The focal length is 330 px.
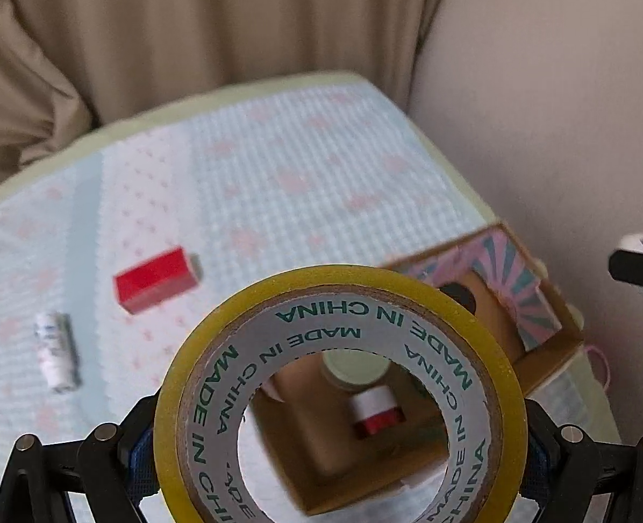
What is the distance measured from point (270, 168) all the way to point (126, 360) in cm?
36.2

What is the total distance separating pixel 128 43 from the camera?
1.599ft

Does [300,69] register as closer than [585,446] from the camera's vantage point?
No

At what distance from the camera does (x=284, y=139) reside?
1.842 ft

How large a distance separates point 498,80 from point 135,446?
2.300ft

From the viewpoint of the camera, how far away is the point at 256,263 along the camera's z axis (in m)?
0.437

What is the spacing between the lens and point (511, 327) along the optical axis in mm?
359

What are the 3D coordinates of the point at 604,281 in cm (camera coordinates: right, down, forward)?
(48.4, 2.8, 41.6)

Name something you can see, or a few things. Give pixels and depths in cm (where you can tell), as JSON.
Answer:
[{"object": "round lidded jar", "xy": [354, 368]}, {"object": "white tube", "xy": [53, 349]}, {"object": "yellow tape roll", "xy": [341, 432], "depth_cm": 31.6}, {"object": "red-and-white spool", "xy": [377, 408], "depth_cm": 28.9}, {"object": "cardboard box", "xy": [550, 357], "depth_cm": 28.2}, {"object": "red block", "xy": [155, 279], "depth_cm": 38.0}]

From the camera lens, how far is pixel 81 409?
31.9cm

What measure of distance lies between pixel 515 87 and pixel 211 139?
22.40 inches

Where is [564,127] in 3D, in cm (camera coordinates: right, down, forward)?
(39.8, -23.0, 40.8)

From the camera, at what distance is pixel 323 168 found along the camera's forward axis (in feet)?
1.731

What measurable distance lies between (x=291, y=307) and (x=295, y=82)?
720 millimetres

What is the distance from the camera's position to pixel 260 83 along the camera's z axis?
67.3cm

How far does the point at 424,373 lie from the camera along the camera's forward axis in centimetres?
9.1

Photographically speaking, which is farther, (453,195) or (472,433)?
(453,195)

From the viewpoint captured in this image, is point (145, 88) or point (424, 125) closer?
point (145, 88)
